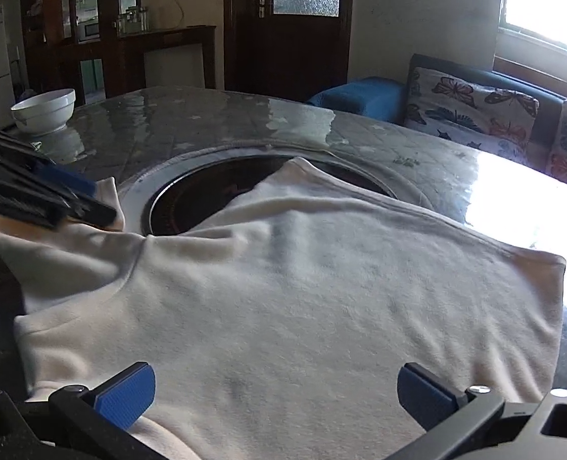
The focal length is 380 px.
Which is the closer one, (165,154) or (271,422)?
(271,422)

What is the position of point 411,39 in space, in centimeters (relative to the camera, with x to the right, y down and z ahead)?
(65.1, -100.1, 168.1)

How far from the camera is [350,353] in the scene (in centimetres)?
19.2

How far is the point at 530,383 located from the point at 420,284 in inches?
4.03

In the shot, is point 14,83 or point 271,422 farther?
point 14,83

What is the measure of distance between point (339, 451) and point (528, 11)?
107.18 inches

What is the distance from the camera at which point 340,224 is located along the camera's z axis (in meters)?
0.31

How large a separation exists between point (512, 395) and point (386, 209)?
20.5 cm

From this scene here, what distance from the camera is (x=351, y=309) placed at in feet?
0.73

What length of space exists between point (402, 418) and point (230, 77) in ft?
8.15

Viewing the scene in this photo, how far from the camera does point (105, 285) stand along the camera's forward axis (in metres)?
0.22

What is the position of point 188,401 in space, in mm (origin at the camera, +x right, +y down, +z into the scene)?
(-45, 79, 159)

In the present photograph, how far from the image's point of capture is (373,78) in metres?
1.70

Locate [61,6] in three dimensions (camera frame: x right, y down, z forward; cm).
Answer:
(-229.7, -247.5, 294.6)

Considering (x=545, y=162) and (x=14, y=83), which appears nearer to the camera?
(x=545, y=162)

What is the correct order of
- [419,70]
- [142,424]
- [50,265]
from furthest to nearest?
[419,70] > [50,265] > [142,424]

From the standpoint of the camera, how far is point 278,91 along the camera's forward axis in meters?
2.37

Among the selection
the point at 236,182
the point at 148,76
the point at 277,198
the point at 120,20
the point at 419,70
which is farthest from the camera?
the point at 148,76

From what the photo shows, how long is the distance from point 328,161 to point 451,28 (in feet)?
5.49

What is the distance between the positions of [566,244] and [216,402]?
0.36m

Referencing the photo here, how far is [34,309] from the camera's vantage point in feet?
0.65

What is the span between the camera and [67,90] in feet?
1.93

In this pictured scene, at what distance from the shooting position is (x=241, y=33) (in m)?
2.26
